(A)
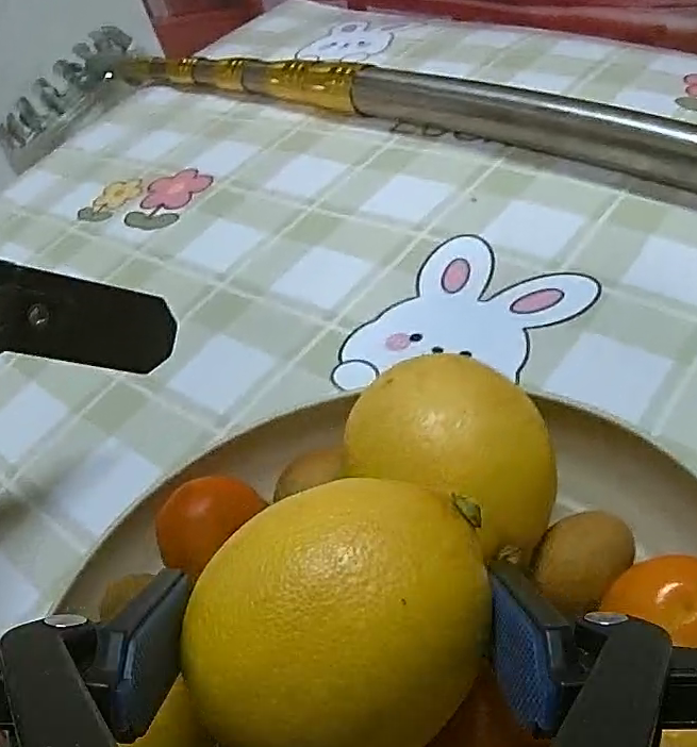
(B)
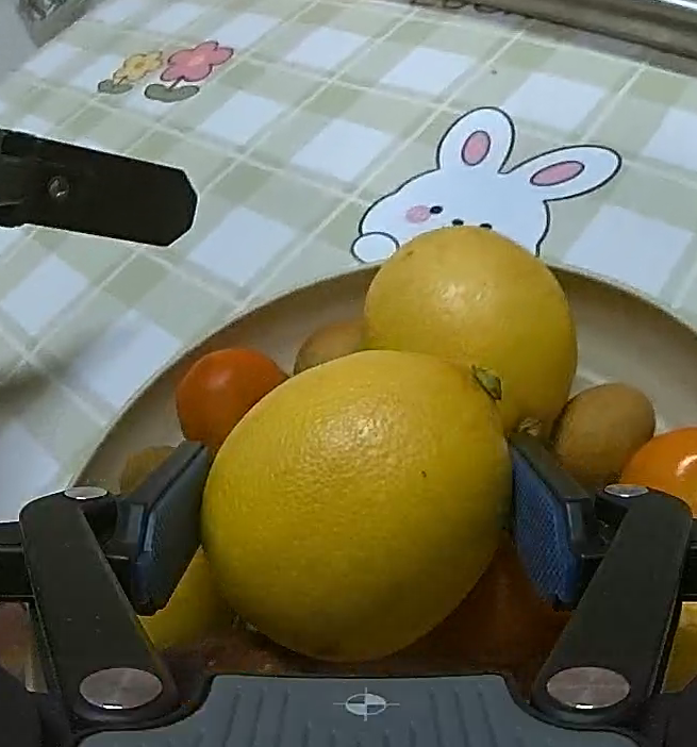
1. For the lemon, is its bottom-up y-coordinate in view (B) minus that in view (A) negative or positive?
positive
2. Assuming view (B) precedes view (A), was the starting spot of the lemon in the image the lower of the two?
no
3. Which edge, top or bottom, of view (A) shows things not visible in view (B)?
top
